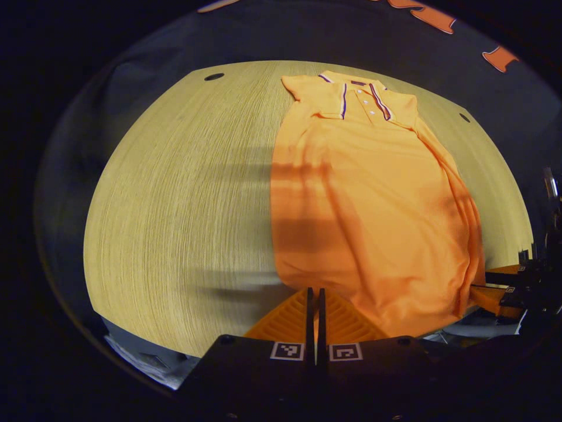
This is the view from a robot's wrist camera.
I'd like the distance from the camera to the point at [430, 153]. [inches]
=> 9.3 inches.
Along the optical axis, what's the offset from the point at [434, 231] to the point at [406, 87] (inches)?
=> 7.4 inches.
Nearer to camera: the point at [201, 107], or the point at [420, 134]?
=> The point at [420, 134].
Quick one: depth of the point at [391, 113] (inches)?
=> 10.8 inches.
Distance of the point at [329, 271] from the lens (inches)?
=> 6.7 inches.
